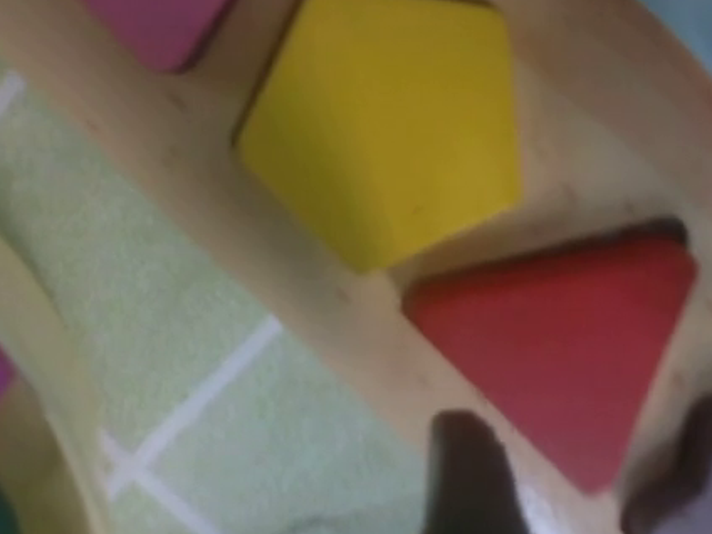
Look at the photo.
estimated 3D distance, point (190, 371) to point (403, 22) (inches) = 2.2
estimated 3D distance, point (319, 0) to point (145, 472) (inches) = 2.8
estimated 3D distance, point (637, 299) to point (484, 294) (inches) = 0.7
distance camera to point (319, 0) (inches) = 4.7
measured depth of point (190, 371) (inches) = 5.6
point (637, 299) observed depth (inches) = 5.2
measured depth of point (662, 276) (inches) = 5.1
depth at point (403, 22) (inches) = 4.8
